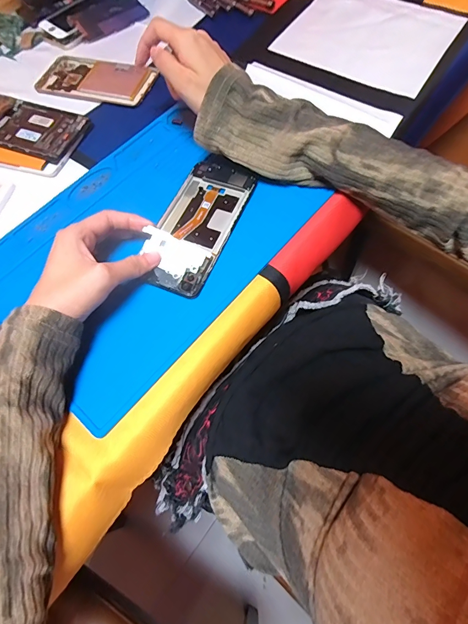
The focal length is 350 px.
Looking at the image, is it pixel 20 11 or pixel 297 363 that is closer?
pixel 297 363

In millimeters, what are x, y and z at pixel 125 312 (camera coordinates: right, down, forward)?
(-98, 0, 311)

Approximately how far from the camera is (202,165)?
0.366 m

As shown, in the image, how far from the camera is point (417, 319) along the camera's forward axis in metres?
1.061

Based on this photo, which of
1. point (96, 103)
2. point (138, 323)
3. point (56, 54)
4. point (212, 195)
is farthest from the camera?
point (56, 54)

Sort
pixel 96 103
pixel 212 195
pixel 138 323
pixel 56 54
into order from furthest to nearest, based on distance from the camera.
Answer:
pixel 56 54 → pixel 96 103 → pixel 212 195 → pixel 138 323

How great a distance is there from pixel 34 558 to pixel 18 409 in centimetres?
9.1

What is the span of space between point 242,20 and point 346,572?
64.2 centimetres

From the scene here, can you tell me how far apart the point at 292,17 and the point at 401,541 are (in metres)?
0.632

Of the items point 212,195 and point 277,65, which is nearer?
point 212,195

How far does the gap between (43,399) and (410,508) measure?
0.800 feet

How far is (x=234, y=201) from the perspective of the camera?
348mm

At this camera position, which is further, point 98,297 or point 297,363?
point 297,363

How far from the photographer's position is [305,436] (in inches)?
11.81

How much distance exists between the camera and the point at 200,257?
310 millimetres

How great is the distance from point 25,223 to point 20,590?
1.014ft

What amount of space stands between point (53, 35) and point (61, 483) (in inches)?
23.60

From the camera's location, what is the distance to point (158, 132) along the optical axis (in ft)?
1.305

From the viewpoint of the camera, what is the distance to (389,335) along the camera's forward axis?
346 millimetres

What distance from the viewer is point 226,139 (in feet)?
1.092

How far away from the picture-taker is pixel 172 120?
40.8 centimetres

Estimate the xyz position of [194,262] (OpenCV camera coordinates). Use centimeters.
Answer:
(-3.5, -4.4, 30.8)

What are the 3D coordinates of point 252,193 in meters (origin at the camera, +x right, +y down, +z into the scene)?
(0.019, -0.120, 0.349)
